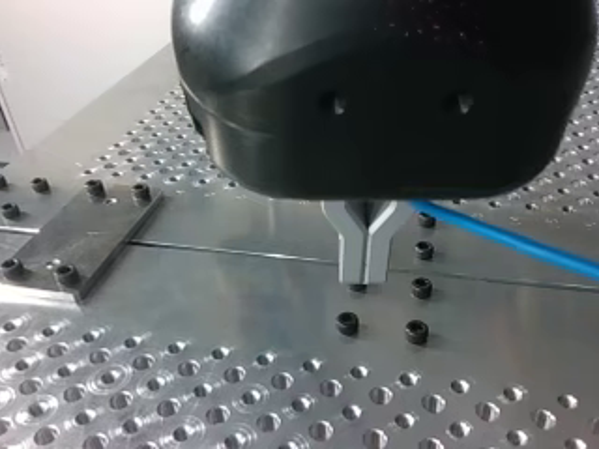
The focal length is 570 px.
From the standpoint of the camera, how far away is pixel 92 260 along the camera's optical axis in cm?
29.6

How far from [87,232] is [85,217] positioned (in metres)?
0.02

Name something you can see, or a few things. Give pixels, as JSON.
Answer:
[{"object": "blue cable", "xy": [566, 260]}]

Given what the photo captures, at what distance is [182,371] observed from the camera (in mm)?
237

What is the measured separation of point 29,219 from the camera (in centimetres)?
34.0

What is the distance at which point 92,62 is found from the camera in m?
1.60

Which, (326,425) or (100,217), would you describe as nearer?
(326,425)

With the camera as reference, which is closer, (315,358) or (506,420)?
(506,420)

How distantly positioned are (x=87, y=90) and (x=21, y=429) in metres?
1.59

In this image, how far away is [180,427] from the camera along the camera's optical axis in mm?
213

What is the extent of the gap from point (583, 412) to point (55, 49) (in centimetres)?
168.7

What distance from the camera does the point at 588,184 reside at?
34.1cm

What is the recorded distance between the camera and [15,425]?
21.8 cm

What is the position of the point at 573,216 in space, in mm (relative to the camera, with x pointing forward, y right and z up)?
(314, 153, 5)

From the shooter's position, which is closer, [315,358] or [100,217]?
[315,358]

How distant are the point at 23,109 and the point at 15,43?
0.662ft

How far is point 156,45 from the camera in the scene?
1.53 m

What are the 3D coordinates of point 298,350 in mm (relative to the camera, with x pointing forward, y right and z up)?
(242, 0, -54)
